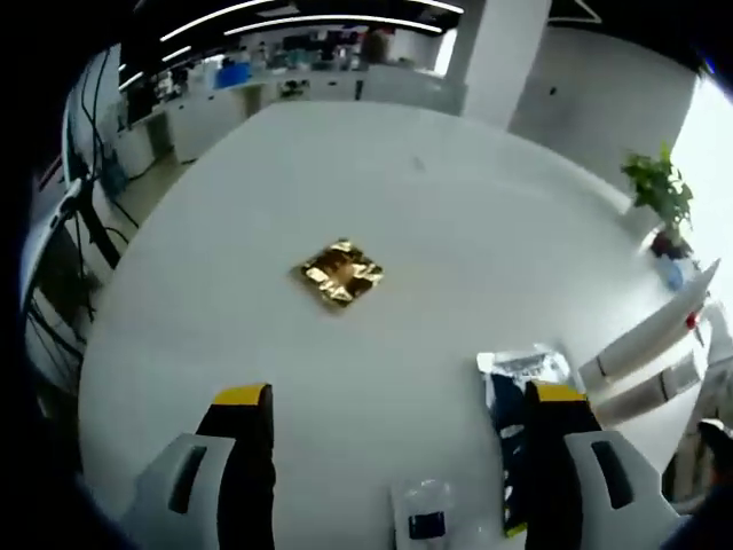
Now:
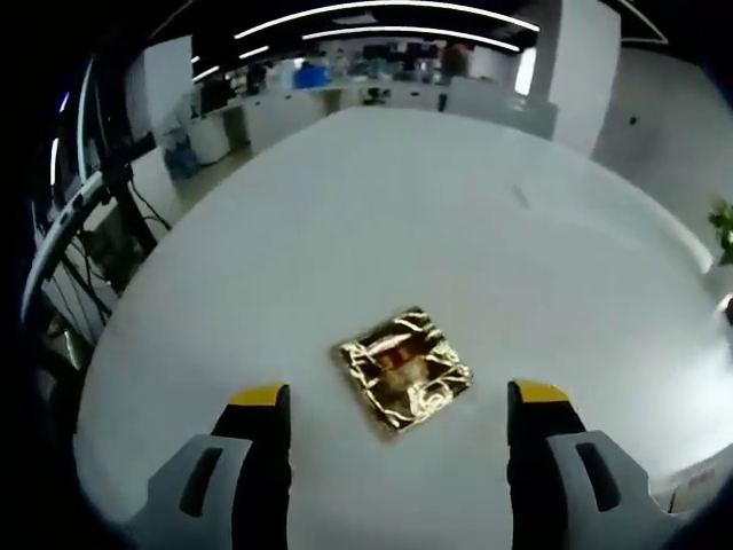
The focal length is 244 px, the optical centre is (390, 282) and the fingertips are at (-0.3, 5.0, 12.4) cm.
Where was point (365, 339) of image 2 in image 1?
[313, 261]
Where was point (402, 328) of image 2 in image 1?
[336, 251]
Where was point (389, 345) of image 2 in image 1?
[330, 260]
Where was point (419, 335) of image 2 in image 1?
[347, 253]
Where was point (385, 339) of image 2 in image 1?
[326, 258]
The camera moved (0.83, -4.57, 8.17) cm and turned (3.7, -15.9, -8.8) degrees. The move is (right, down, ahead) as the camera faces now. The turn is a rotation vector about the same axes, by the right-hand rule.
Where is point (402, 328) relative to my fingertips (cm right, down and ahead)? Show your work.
Match in image 1: (336, 251)
Lens distortion: small
Without the rotation = (336, 251) rotated by (-3.7, 15.9, 8.8) degrees = (408, 265)
Shift in y = 265 - 328 = -63 px
Pixels from centre = 265 - 282 = -17 px
Depth = (focal length * move down - pixels from centre * move ahead) / shift = (244 * (-4.57) - (-17) * 8.17) / (-63) = (-1115.08 - (-138.89)) / (-63) = -976.19 / (-63) = 15.5 cm
Right of the camera = (x - centre x) * depth / focal length = (402 - 390) * 15.5 / 244 = 0.8 cm
Down from the camera = (y - centre y) * depth / focal length = (328 - 282) * 15.5 / 244 = 2.9 cm
From the fingertips = (right, down, depth) - fingertips = (0.8, 2.9, 15.5) - (-0.3, 5.0, 12.4) = (1.1, -2.1, 3.1) cm
Between the fingers? no
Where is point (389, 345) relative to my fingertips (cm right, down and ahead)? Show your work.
Match in image 1: (330, 260)
Lens distortion: small
Without the rotation = (330, 260) rotated by (-3.7, 15.9, 8.8) degrees = (401, 273)
Shift in y = 273 - 345 = -72 px
Pixels from centre = 273 - 282 = -9 px
Depth = (focal length * move down - pixels from centre * move ahead) / shift = (244 * (-4.57) - (-9) * 8.17) / (-72) = (-1115.08 - (-73.53)) / (-72) = -1041.55 / (-72) = 14.5 cm
Right of the camera = (x - centre x) * depth / focal length = (389 - 390) * 14.5 / 244 = -0.1 cm
Down from the camera = (y - centre y) * depth / focal length = (345 - 282) * 14.5 / 244 = 3.7 cm
From the fingertips = (right, down, depth) - fingertips = (-0.1, 3.7, 14.5) - (-0.3, 5.0, 12.4) = (0.2, -1.3, 2.1) cm
Between the fingers? no
